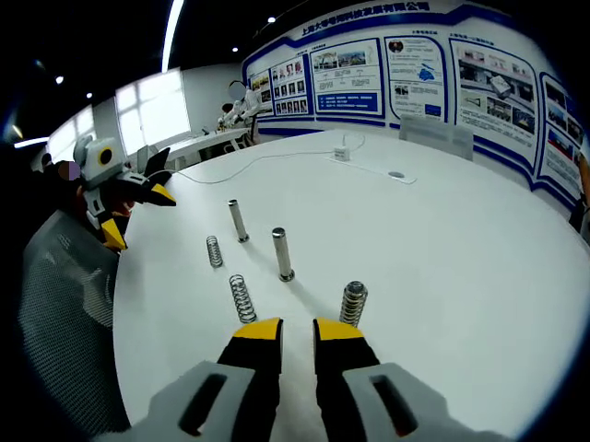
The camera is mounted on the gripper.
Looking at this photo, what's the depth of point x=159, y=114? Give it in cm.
Its depth is about 294.4 centimeters.
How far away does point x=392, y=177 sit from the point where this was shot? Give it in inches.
Point x=392, y=177 sits about 15.9 inches away.
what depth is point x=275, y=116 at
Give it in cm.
It's about 351.8 centimeters away.
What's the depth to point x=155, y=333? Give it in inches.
I'd say 5.4 inches.
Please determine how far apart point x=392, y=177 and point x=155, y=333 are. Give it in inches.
Roughly 19.9 inches in a straight line.
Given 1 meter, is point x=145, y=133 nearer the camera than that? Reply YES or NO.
NO
